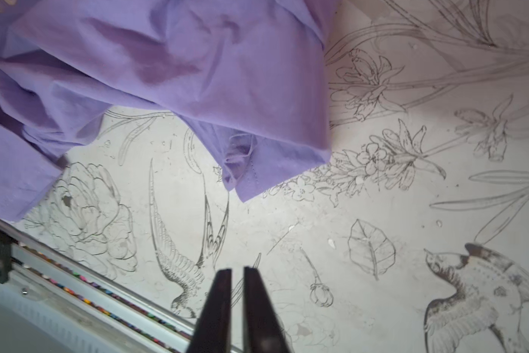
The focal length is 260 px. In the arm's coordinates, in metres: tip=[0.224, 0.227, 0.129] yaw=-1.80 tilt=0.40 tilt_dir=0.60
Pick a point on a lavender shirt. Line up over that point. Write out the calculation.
Lavender shirt: at (177, 46)
Spot straight below the gripper: (279, 181)
Offset right in the picture ≈ -0.073 m
Offset up in the picture ≈ 0.092 m
Picture right, in the arm's axes = (cos(yaw), sin(yaw)) = (cos(-1.80), sin(-1.80)) = (-0.227, -0.974)
Picture up, in the arm's axes = (-sin(yaw), cos(yaw)) = (0.974, -0.227)
Move = offset right · picture right + offset up · picture up = -0.073 · (-0.227, -0.974) + 0.092 · (0.974, -0.227) = (0.106, 0.050) m
Target = tip + move = (0.224, 0.227) + (0.106, 0.050) = (0.330, 0.277) m
Length of the move = √(0.106² + 0.050²) = 0.117 m
Lined up before the move (within 0.02 m)? 0.117 ≥ 0.02, so no
